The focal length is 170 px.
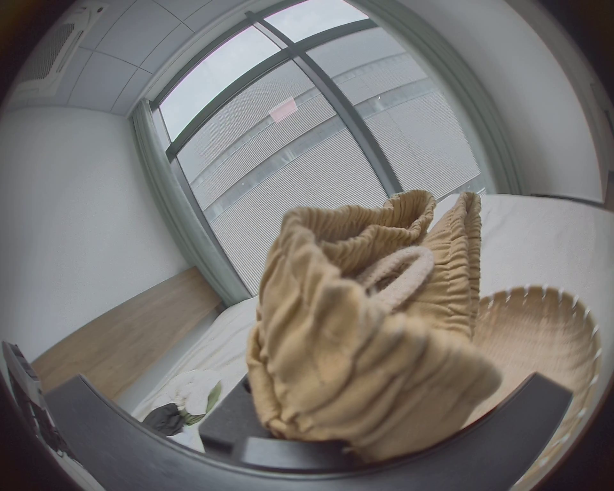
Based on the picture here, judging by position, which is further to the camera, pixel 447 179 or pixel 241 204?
pixel 241 204

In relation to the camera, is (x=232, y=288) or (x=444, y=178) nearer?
(x=444, y=178)

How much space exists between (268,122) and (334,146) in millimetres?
544

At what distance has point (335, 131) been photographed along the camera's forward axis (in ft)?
3.383

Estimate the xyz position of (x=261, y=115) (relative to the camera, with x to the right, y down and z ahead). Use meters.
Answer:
(-0.353, -1.017, 1.062)

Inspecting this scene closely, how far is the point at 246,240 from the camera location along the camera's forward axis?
1.335 m

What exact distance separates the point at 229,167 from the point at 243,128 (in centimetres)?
33.7

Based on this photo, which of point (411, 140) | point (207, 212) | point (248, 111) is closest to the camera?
point (411, 140)

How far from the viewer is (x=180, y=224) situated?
1.172 meters

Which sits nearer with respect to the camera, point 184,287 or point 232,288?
point 184,287

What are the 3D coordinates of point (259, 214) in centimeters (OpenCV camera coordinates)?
(-36.6, -24.5, 126.5)

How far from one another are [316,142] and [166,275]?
152.6 centimetres

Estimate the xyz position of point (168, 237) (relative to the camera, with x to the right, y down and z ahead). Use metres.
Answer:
(-1.240, -0.070, 1.215)

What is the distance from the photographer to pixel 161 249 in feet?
3.649

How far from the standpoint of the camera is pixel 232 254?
1.389 metres

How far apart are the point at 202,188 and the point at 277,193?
74.9 centimetres

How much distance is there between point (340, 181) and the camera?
1.109 metres

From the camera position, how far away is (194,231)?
3.845 feet

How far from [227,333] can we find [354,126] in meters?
1.482

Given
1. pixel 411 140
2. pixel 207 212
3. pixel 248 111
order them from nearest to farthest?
pixel 411 140 → pixel 248 111 → pixel 207 212

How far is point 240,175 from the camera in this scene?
1.220 metres

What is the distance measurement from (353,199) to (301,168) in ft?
1.434

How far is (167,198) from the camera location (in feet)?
3.706
